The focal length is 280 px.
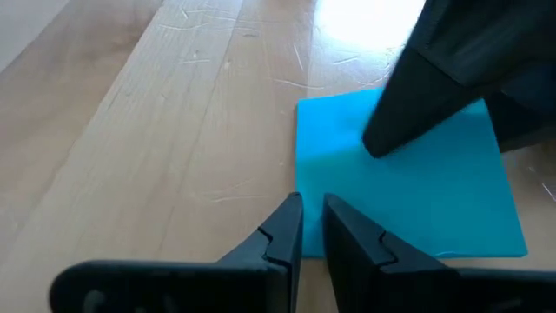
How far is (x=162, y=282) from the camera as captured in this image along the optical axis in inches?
1.37

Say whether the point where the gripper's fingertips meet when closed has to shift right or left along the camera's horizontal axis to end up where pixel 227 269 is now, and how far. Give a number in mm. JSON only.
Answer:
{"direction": "left", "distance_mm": 17}

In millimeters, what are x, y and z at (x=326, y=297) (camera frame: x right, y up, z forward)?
(17, -50, 102)

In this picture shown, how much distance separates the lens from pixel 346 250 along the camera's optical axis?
73 mm

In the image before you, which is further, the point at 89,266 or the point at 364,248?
the point at 364,248

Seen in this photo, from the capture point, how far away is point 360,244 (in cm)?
6.6

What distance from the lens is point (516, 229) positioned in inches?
3.54

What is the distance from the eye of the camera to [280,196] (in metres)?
0.124

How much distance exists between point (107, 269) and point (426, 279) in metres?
0.043

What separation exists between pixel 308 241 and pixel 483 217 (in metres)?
0.059

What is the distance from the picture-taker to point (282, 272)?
0.054m

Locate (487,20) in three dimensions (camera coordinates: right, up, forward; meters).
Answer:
(0.059, 0.039, 0.079)

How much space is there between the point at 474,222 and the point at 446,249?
0.014 m

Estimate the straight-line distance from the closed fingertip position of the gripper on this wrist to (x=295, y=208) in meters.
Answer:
0.020

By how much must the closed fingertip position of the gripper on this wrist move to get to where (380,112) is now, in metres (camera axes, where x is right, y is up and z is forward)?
(0.027, 0.036, -0.005)

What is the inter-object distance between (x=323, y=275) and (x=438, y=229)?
0.043 meters

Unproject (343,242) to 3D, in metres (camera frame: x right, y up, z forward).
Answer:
(0.017, -0.022, 0.076)

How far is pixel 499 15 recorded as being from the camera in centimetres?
7.7

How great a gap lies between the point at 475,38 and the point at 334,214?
67mm

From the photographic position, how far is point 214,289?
3.5cm

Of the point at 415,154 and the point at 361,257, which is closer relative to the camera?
the point at 361,257

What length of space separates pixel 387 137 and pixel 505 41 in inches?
1.73

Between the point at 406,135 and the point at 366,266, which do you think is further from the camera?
the point at 406,135

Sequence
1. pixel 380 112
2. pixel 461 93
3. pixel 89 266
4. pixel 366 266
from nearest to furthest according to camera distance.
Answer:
pixel 89 266, pixel 366 266, pixel 461 93, pixel 380 112

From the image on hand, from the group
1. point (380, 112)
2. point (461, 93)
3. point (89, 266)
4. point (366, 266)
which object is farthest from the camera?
point (380, 112)

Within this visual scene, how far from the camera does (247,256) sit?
60 mm
